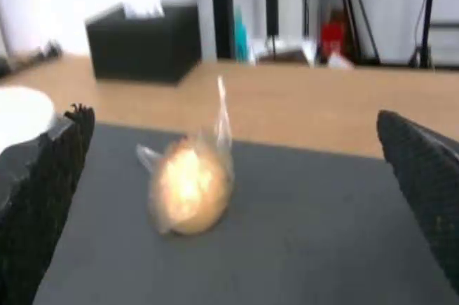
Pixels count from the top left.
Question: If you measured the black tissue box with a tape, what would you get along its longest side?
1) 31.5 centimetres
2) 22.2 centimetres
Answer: 2) 22.2 centimetres

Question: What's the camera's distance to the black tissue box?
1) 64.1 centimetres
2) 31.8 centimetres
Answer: 1) 64.1 centimetres

